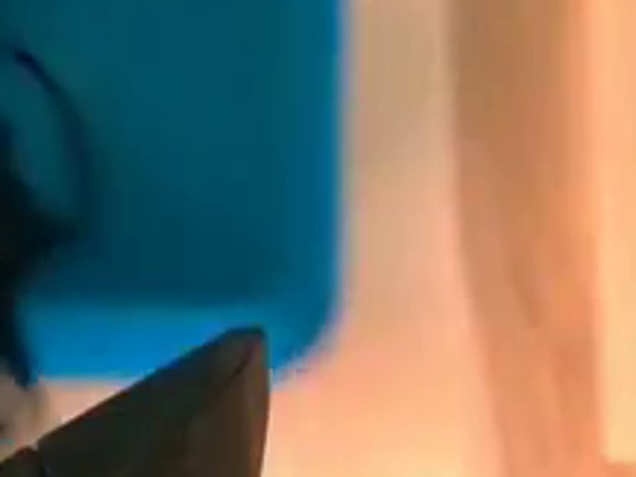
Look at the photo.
- What's the depth to the surface at (x=21, y=86) in centimeters?
- I'd say 27.4 cm.
- Of the surface at (x=276, y=469) and the surface at (x=221, y=396), which one is farther from the camera?
- the surface at (x=276, y=469)
- What distance is there between the surface at (x=499, y=10) and the surface at (x=21, y=86) in centimeters?
- Close to 13.9 cm.
- Work out how far the surface at (x=514, y=68) is from the camera's viewpoint. In centimeters, please.
- Somewhere near 28.4 cm.
- Could you estimate how far the surface at (x=142, y=282) is from the camera in centimeters?
- Roughly 27.4 cm.
- Where along the depth axis is the surface at (x=397, y=112), counting from the camera in centimeters?
- I'd estimate 28.2 cm.
- Find the distance between the surface at (x=499, y=10) and the camera. In centimeters, please.
- The depth is 28.5 cm.
